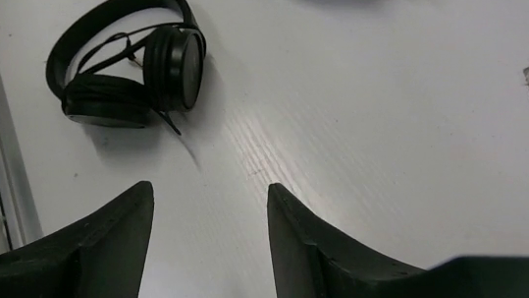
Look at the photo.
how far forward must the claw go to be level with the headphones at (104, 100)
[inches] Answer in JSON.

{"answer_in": 5.0}

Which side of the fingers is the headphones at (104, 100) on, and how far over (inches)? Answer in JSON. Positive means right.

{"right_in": -3.3}

